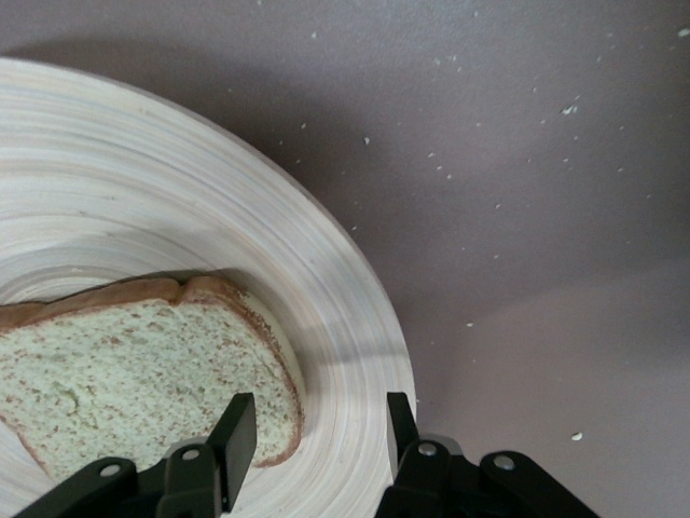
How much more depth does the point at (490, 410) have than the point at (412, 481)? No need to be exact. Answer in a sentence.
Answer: Seen from the camera, the point at (490, 410) lies further off than the point at (412, 481) by about 15 centimetres.
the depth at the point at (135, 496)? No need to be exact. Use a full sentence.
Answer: The distance between the camera and the point at (135, 496) comes out to 10 centimetres.
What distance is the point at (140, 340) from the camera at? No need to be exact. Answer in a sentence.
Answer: The camera sees the point at (140, 340) at a depth of 18 centimetres.
